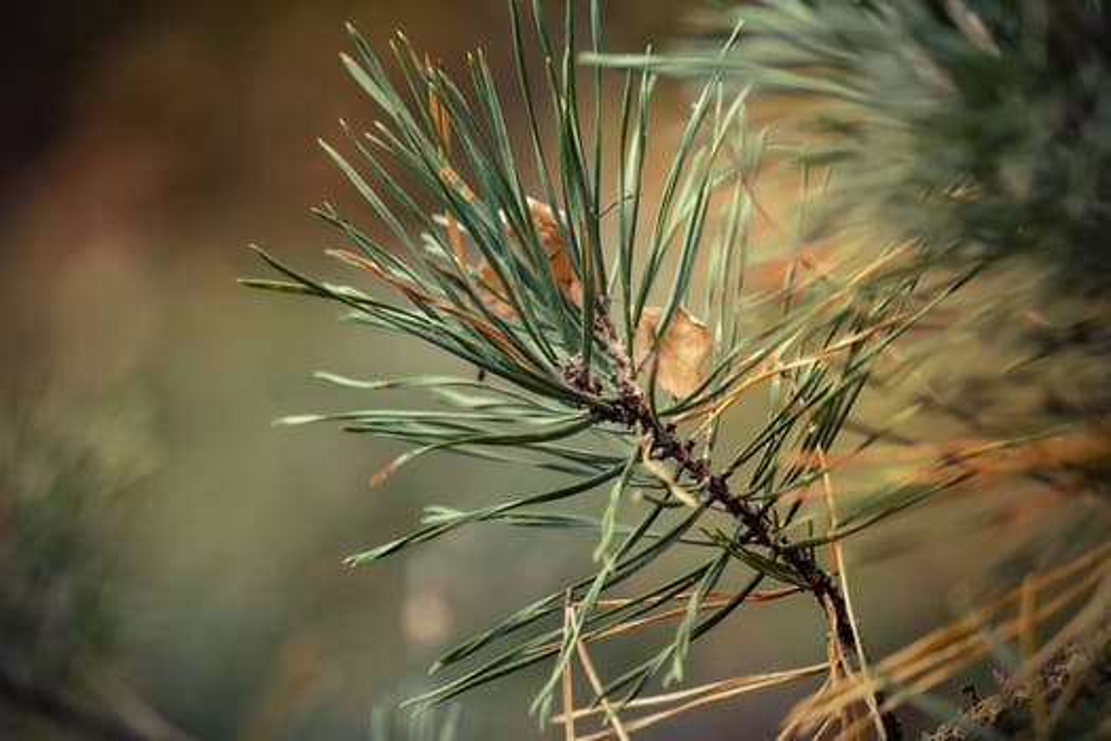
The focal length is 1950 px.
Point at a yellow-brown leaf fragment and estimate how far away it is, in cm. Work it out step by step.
Position in the image: (553, 259)
Opposite edges: (492, 310), (561, 212)
Size in pixels = √((561 - 492)² + (310 - 212)²) = 120 px
Actual size ≈ 1.8 cm
Distance = focal length · actual size / size in pixels = 1950 · 1.8 / 120 = 29.2 cm
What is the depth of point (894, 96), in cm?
25.5
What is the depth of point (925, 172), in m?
0.249
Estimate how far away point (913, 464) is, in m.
0.270
